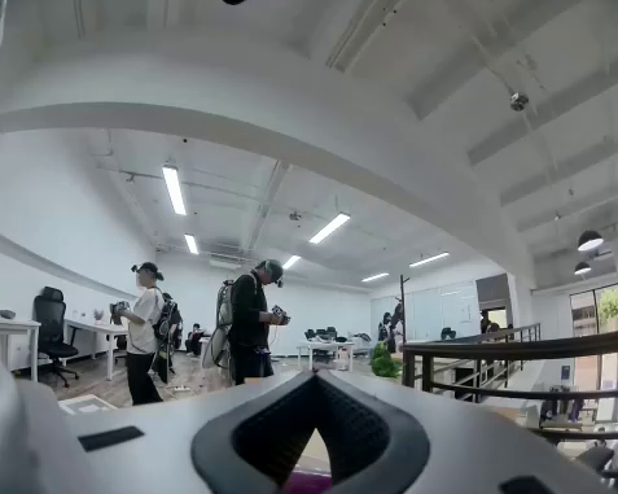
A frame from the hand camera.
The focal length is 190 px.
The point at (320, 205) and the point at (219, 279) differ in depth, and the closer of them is the point at (320, 205).
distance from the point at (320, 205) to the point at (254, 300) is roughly 2.90 metres
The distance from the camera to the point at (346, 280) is 6.40 metres.
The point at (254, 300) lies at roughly 1.50 metres from the camera.
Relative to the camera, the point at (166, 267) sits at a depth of 5.26 metres.
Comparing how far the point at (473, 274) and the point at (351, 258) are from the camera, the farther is the point at (351, 258).
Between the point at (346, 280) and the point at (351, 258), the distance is 0.78 metres.
